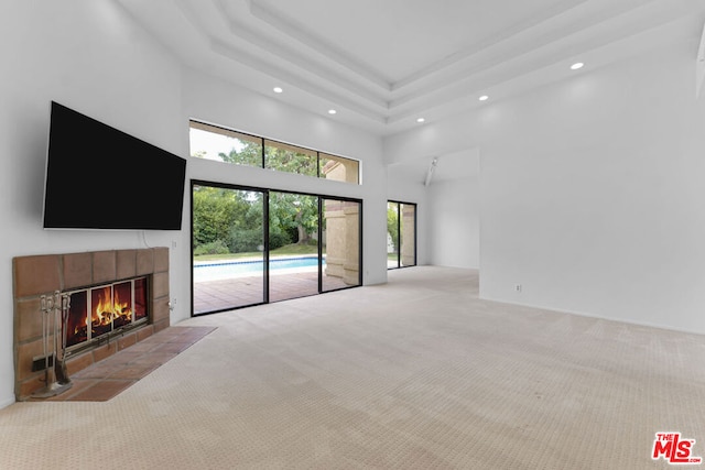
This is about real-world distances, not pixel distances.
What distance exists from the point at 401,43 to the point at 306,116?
2297mm

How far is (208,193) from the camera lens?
4.88 meters

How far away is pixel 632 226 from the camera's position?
4438mm

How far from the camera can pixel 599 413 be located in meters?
2.22

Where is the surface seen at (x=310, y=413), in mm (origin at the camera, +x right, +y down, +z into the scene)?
(-309, 1302, 2232)

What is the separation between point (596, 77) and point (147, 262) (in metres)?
6.95

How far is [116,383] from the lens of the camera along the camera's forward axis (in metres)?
2.70

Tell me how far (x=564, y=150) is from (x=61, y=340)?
6.90 meters

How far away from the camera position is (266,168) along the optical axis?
5.52m

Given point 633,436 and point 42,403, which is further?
point 42,403

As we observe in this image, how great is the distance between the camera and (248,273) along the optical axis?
7.20 m

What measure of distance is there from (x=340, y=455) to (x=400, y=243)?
9.71 metres

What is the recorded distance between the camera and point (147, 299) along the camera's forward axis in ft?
13.1

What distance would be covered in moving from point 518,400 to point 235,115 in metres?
5.34

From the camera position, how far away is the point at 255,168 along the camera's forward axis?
17.5 feet

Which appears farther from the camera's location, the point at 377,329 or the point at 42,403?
the point at 377,329

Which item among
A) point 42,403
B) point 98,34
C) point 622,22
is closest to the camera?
point 42,403

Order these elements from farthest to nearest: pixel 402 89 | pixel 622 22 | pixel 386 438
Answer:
pixel 402 89
pixel 622 22
pixel 386 438

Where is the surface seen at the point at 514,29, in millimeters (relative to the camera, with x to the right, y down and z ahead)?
(2271, -2879, 4277)

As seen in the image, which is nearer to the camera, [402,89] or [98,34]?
[98,34]

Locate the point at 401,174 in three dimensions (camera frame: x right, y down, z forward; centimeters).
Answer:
(175, -216, 1090)

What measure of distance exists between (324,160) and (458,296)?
4.03 m

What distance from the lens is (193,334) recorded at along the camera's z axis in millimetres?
3961
